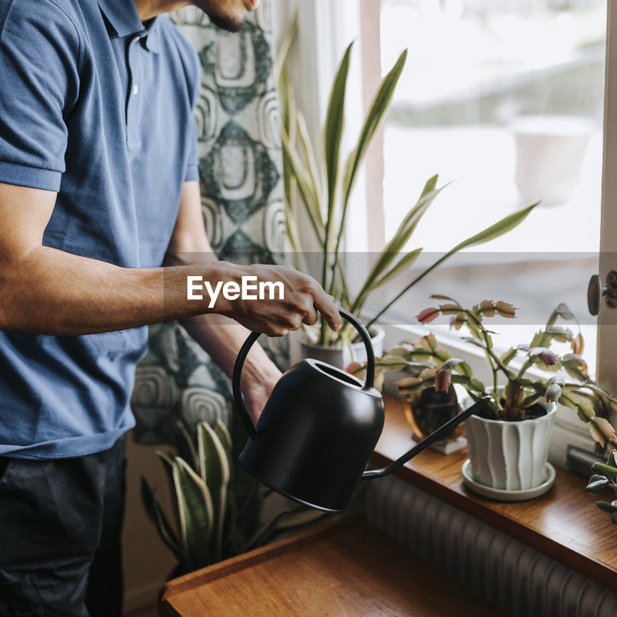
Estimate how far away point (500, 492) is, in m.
1.31
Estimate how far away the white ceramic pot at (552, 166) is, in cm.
150.9
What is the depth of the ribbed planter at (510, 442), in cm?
128.1
